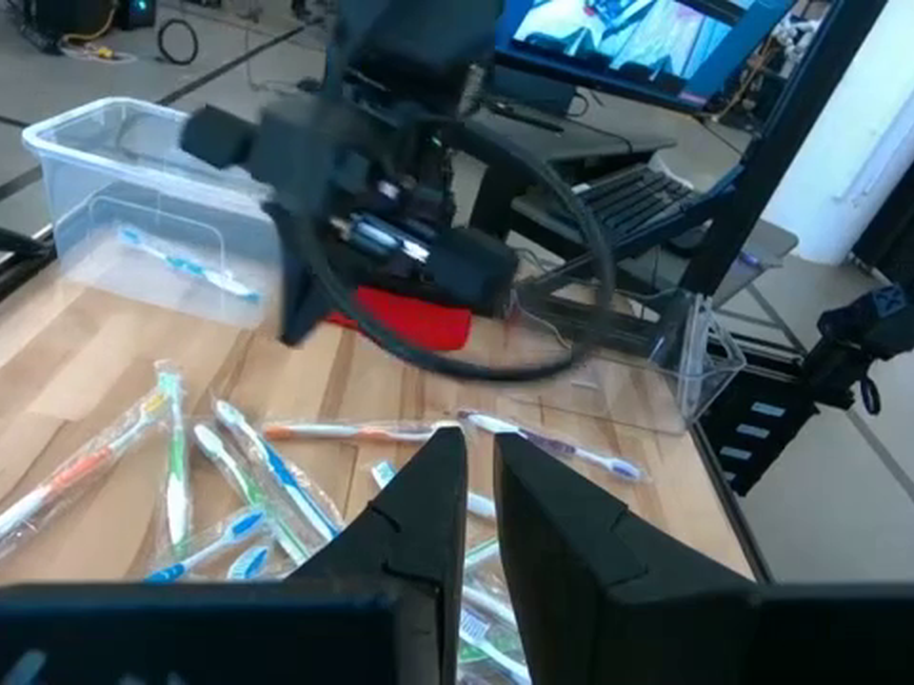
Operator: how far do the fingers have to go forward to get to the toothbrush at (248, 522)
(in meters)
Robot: 0.267
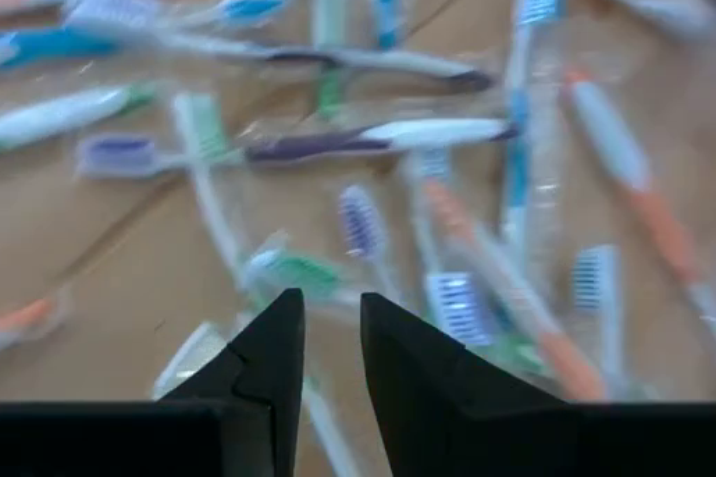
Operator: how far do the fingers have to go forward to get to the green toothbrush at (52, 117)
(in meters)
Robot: 0.090
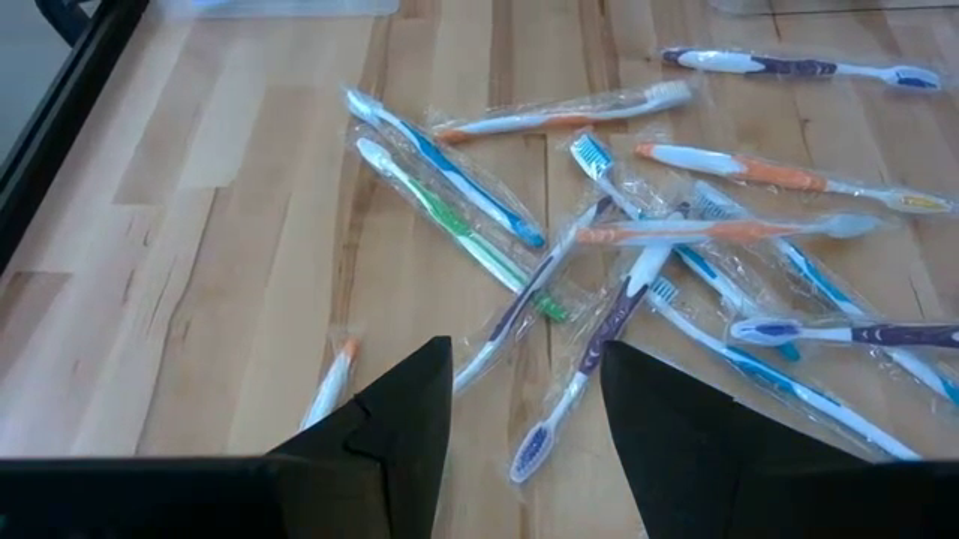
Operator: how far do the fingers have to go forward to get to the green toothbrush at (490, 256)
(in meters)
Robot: 0.185
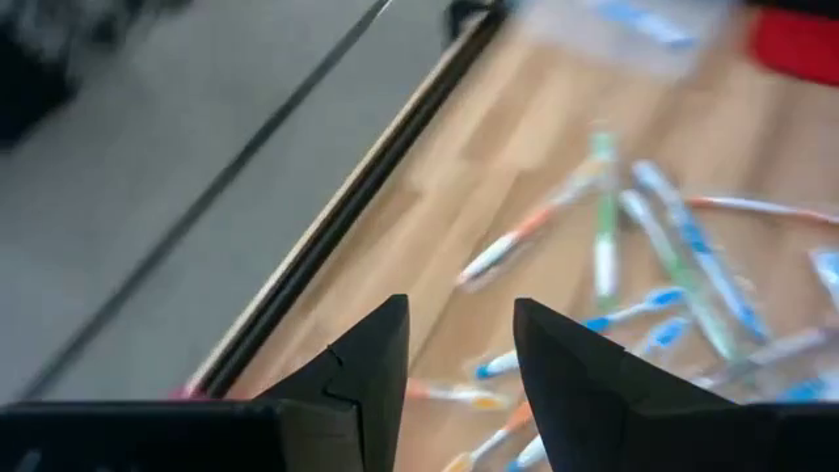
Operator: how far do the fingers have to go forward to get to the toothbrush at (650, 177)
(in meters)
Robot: 0.301
